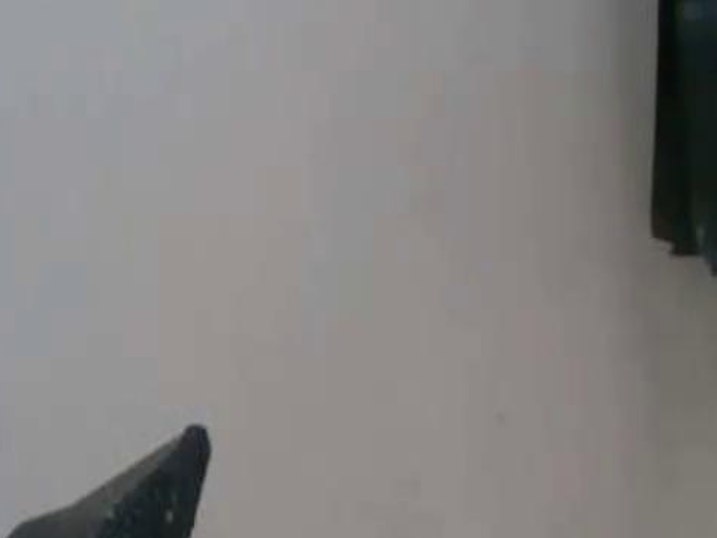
Of the surface at (668, 205) and the surface at (284, 171), the one sitting further away is the surface at (284, 171).
The surface at (87, 145) has a depth from the camera of 0.517 m.
In this image, the depth of the surface at (495, 209) is roughly 0.474 m.
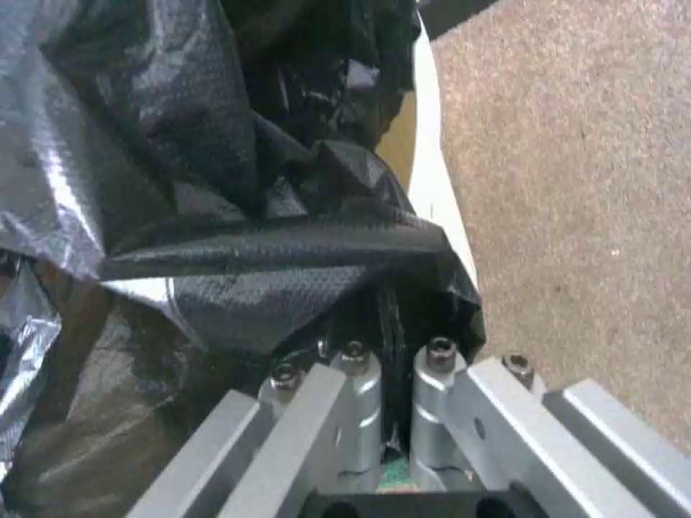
Of the surface at (545, 181) and the surface at (441, 21), the one sitting further away is the surface at (441, 21).
The surface at (579, 352) has a depth from the camera of 0.338 m.
In this image, the depth of the surface at (620, 71) is roughly 0.372 m.
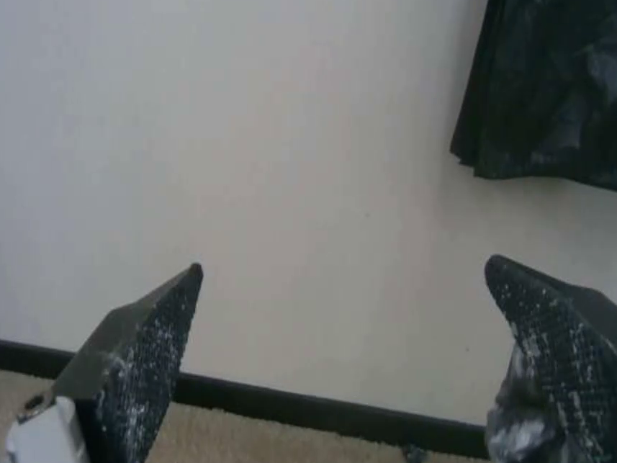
Of the surface at (392, 67) and the surface at (5, 304), the one sitting further away is the surface at (5, 304).
The surface at (188, 421) has a depth from the camera of 0.665 m.
In this image, the depth of the surface at (220, 45) is roughly 0.489 m.
